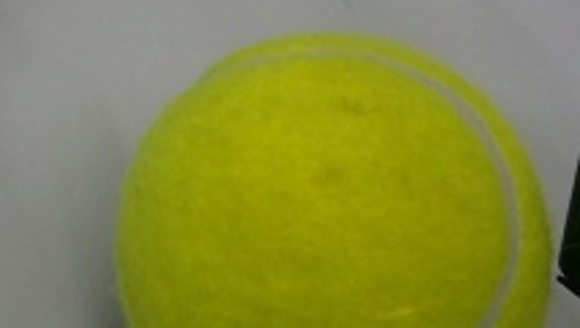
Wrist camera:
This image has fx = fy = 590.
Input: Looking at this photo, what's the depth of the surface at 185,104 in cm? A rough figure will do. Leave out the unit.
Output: 8
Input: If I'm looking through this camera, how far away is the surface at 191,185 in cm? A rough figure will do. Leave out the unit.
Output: 7
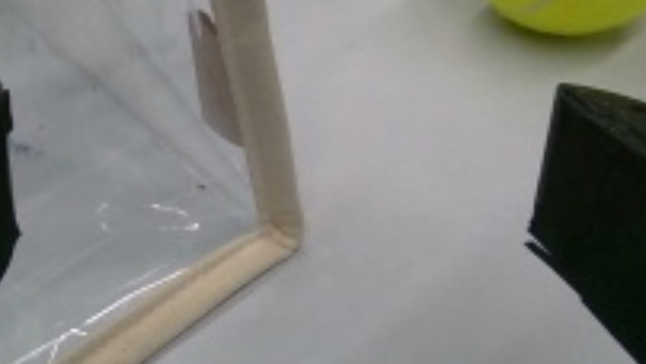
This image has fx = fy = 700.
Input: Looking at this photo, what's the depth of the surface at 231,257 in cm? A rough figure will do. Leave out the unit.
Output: 18
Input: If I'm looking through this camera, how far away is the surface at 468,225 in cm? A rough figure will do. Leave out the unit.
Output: 19
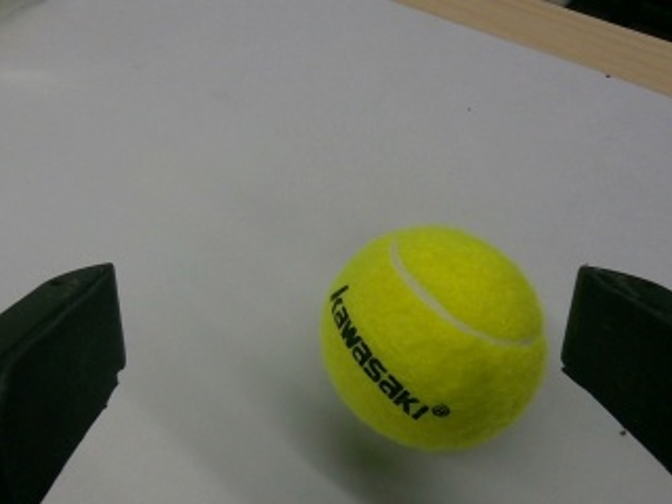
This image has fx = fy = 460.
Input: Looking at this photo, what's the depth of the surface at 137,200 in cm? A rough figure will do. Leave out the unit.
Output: 21
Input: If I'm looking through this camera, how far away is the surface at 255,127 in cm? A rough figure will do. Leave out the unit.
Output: 24
